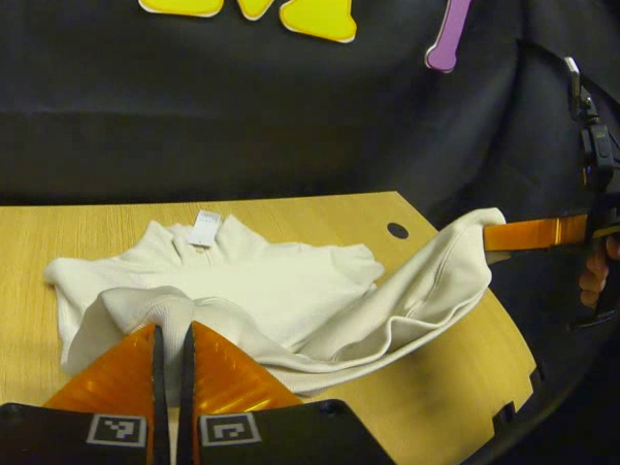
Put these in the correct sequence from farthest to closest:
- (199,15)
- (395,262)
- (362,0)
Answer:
(395,262) → (362,0) → (199,15)

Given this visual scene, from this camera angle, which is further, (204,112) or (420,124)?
(420,124)

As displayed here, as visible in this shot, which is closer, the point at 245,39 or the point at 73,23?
the point at 73,23

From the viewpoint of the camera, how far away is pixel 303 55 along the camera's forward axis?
42.3cm

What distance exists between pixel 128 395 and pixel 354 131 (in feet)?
1.91

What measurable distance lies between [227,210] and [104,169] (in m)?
0.21

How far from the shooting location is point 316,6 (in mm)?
377

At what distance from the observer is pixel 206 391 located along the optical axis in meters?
0.10

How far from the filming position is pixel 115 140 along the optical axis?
38.9 cm

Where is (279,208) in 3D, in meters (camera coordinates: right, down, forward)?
(-0.052, -0.045, 0.556)

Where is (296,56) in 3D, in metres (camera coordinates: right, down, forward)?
(0.002, -0.283, 0.420)

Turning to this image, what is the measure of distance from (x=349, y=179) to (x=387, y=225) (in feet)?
0.43

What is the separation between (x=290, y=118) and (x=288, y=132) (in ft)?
0.09

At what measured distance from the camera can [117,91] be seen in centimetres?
34.1

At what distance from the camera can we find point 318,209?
0.59m

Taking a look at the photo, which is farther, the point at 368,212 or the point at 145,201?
the point at 368,212

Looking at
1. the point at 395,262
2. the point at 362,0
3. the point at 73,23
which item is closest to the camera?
the point at 73,23

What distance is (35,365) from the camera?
8.85 inches

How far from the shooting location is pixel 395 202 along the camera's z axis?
72.3 cm

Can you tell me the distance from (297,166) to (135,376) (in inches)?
20.46

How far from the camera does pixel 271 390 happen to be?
10.0 cm

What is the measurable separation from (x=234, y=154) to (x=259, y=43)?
0.660 ft

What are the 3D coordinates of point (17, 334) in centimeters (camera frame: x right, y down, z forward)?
(-29.0, 14.4, 23.5)
